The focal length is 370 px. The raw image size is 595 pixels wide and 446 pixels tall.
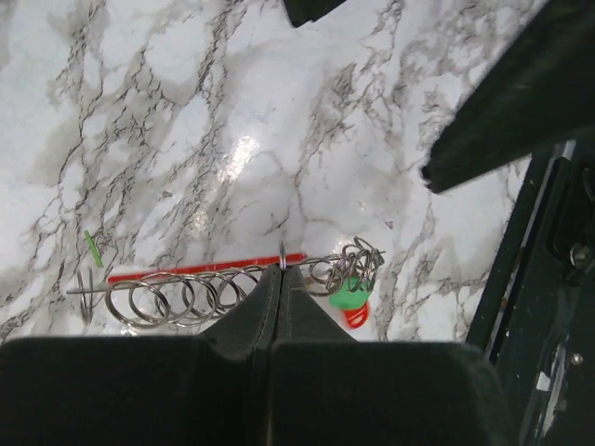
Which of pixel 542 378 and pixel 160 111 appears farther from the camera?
pixel 542 378

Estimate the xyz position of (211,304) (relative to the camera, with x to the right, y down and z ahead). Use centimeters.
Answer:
(-6.4, 5.5, 26.2)

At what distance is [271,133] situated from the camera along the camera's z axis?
30.2 cm

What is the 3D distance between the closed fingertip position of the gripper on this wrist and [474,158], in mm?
93

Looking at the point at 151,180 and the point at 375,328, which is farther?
the point at 375,328

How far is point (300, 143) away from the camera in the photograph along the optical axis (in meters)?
0.307

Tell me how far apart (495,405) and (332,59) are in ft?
1.134

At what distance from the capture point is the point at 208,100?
0.292m

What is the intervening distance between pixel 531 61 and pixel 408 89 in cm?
31.3

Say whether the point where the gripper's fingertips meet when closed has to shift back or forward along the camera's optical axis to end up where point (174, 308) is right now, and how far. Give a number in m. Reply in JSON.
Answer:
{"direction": "forward", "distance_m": 0.107}

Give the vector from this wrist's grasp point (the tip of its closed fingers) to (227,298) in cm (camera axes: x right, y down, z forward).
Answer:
(-4.7, 3.4, 11.9)

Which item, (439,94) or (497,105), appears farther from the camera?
(439,94)

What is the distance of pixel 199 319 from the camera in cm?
25.6

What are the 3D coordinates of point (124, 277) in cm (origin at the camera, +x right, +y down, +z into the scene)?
(-12.2, 3.5, 25.1)

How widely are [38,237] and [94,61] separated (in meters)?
0.137

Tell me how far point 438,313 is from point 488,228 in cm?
10.0

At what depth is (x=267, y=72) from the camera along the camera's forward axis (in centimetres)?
31.1

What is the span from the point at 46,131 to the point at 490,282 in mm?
384

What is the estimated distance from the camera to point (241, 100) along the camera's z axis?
11.80 inches

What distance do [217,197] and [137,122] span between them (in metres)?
0.082

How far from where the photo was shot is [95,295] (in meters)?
0.245

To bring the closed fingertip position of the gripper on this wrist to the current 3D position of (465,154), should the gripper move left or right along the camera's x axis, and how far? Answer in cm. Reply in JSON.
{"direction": "right", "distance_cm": 3.9}

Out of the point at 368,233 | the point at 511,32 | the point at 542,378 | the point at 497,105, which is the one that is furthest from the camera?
the point at 511,32

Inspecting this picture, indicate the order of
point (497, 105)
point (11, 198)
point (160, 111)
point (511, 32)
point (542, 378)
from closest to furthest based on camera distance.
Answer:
point (497, 105) < point (11, 198) < point (160, 111) < point (542, 378) < point (511, 32)

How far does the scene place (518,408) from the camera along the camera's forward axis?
0.318m

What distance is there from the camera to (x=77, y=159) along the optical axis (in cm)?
25.7

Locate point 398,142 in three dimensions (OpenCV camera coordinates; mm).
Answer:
(90, -78, 334)
